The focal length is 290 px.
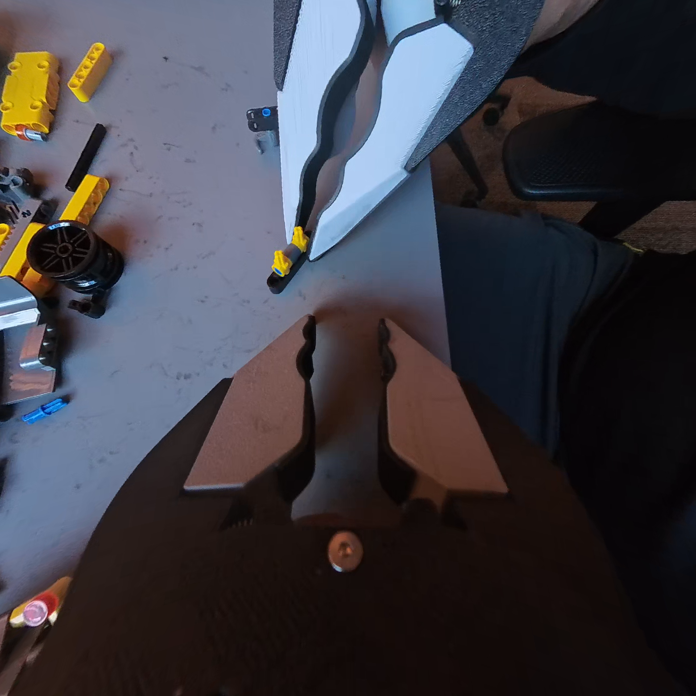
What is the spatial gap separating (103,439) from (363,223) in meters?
0.17

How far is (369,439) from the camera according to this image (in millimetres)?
142

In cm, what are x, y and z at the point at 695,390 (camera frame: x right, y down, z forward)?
(19.2, 2.3, 16.2)

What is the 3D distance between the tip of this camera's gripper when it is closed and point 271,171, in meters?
0.11

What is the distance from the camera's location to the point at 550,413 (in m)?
0.23

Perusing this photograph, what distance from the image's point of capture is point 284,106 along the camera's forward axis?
124 mm

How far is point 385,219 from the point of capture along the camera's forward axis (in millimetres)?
172

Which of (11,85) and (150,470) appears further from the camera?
(11,85)

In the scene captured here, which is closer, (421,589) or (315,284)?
(421,589)

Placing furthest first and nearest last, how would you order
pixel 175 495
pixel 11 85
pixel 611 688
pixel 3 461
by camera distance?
1. pixel 11 85
2. pixel 3 461
3. pixel 175 495
4. pixel 611 688

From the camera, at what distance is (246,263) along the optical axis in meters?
0.16

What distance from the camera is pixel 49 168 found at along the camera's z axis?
171 mm

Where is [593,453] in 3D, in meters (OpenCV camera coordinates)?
(0.167, 0.072, 0.198)

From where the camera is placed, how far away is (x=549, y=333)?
9.56 inches

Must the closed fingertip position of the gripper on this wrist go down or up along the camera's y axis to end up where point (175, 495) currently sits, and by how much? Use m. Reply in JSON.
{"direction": "down", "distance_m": 0.046}

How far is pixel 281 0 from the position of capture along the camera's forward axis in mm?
109

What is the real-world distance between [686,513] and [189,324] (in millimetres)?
274

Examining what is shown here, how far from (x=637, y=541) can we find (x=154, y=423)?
27.3 centimetres

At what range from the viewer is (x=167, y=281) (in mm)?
157

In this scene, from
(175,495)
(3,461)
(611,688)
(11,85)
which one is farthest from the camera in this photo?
(11,85)

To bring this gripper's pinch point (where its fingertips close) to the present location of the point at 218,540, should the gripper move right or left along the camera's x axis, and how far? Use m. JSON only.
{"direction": "left", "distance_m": 0.022}

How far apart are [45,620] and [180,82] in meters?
0.28

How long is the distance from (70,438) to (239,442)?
0.12 m

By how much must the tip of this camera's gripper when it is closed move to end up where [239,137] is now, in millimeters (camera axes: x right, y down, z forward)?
(-67, -116, 30)

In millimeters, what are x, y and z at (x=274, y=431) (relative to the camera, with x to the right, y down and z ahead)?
(-19, 22, 76)

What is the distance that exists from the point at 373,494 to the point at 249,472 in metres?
0.09

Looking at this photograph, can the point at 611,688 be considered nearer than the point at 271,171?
Yes
